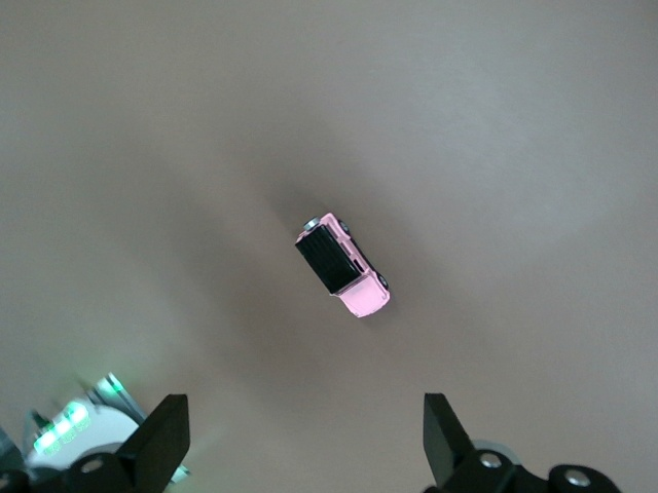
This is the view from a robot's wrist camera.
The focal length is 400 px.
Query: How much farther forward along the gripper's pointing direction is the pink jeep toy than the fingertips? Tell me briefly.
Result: Approx. 10.7 inches.
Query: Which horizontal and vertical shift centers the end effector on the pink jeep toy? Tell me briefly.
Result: 0.1 inches right and 1.8 inches up.
